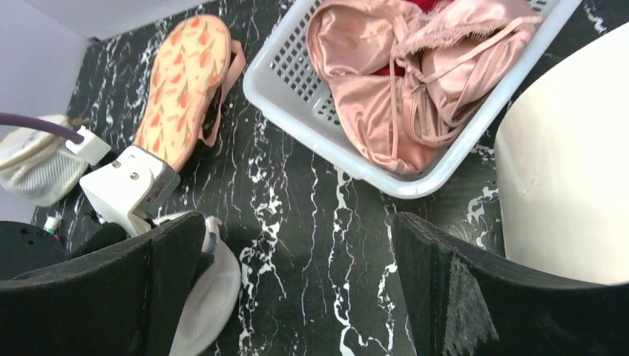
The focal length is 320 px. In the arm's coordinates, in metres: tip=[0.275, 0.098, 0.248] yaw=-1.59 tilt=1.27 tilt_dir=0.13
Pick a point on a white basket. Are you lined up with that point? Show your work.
White basket: at (287, 90)
Spot straight below the gripper: (398, 264)
Gap right in the picture ≈ -0.106 m
Gap up in the picture ≈ 0.218 m
Picture right, in the arm's axes = (cos(yaw), sin(yaw)) = (cos(-1.59), sin(-1.59)) = (-0.019, -1.000)
Picture up, in the arm's axes = (-sin(yaw), cos(yaw)) = (1.000, -0.019)
Move = gap right × picture right + gap up × picture up = -0.106 × (-0.019, -1.000) + 0.218 × (1.000, -0.019) = (0.220, 0.102) m
Target = tip + move = (0.275, 0.098) + (0.220, 0.102) = (0.495, 0.200) m
Distance to move = √(0.220² + 0.102²) = 0.242 m
Lined up (within 0.02 m)? 0.242 ≥ 0.02, so no
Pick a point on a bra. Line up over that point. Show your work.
Bra: at (455, 46)
Spot straight below the gripper: (398, 264)
Gap right in the picture ≈ 0.090 m
Gap up in the picture ≈ 0.177 m
Picture right, in the arm's axes = (cos(yaw), sin(yaw)) = (cos(-1.59), sin(-1.59)) = (-0.019, -1.000)
Picture up, in the arm's axes = (-sin(yaw), cos(yaw)) = (1.000, -0.019)
Move = gap right × picture right + gap up × picture up = 0.090 × (-0.019, -1.000) + 0.177 × (1.000, -0.019) = (0.175, -0.093) m
Target = tip + move = (0.275, 0.098) + (0.175, -0.093) = (0.450, 0.005) m
Distance to move = √(0.175² + (-0.093)²) = 0.198 m
Lined up before the move (within 0.02 m)? 0.198 ≥ 0.02, so no
